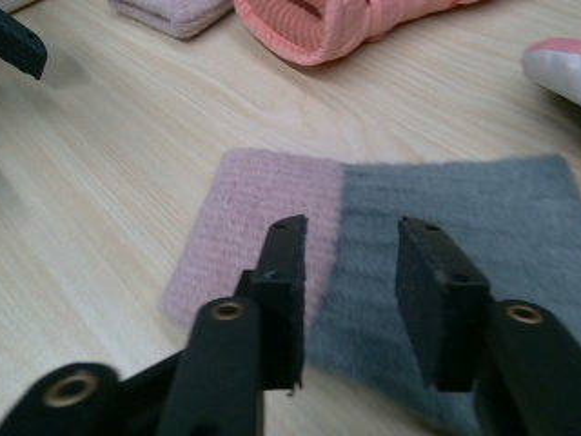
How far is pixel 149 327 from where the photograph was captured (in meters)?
0.153

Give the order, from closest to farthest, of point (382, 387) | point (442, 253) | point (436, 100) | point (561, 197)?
point (442, 253)
point (382, 387)
point (561, 197)
point (436, 100)

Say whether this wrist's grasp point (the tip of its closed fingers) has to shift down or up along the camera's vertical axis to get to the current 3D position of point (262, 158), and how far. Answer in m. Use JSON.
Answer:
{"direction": "up", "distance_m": 0.036}

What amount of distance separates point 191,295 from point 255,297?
0.281 ft

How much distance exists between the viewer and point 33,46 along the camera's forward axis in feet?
0.673

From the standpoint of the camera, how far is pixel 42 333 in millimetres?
157

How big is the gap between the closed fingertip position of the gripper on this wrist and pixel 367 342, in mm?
41

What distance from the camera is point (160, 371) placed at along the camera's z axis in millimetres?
69

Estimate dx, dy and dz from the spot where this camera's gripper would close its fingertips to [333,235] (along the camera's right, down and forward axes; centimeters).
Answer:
(0.2, -0.2, 4.6)

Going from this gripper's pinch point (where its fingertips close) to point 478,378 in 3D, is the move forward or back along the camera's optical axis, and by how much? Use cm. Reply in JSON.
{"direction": "back", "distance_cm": 4.1}

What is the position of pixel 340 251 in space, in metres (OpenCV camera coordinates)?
(0.019, 0.013, 0.150)

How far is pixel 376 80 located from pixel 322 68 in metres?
0.032

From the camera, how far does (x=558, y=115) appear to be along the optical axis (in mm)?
182

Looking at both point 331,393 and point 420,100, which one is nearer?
point 331,393

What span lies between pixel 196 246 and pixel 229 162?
44mm

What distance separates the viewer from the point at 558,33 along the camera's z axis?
0.696ft

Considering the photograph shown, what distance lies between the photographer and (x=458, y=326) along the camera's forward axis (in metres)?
0.071

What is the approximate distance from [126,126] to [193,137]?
0.040m

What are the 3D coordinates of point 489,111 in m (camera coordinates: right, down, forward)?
(0.098, -0.052, 0.188)

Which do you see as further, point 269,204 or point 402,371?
point 269,204

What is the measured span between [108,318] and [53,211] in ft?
0.214

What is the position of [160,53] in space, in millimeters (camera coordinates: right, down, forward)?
(-78, -100, 243)

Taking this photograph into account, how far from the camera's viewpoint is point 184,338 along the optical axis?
0.488ft

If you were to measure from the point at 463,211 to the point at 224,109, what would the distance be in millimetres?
130

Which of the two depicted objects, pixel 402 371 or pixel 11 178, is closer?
pixel 402 371

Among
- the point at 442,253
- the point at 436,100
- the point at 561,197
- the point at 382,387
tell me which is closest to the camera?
the point at 442,253

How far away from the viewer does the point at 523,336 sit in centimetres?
6.0
